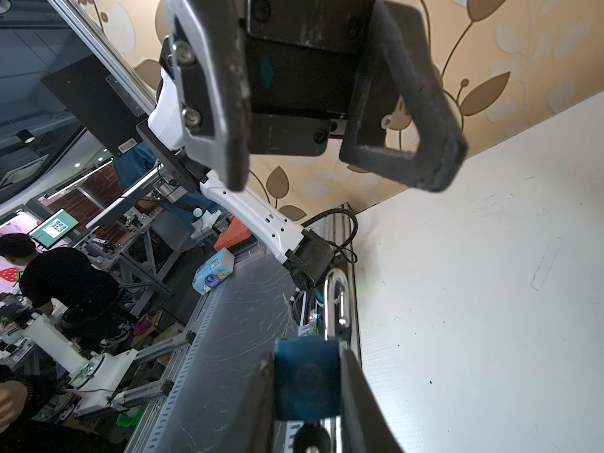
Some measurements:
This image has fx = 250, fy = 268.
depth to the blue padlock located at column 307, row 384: 9 cm.
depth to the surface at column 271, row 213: 46 cm.
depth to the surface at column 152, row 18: 56 cm.
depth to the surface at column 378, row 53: 11 cm.
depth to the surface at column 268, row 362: 8 cm.
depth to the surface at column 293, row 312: 57 cm.
